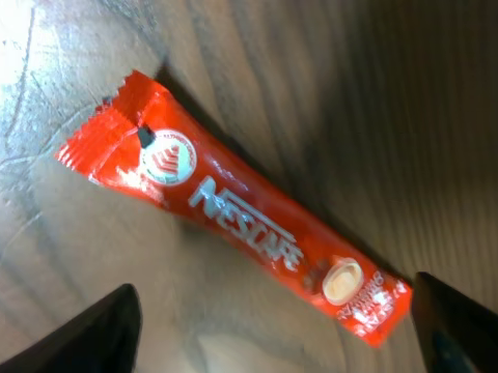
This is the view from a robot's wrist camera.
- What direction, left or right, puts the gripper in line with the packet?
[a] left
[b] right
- a
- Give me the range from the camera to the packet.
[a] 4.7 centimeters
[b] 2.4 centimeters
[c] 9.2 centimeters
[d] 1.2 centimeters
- c
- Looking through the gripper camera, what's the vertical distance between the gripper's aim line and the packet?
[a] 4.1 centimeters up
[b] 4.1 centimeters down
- a
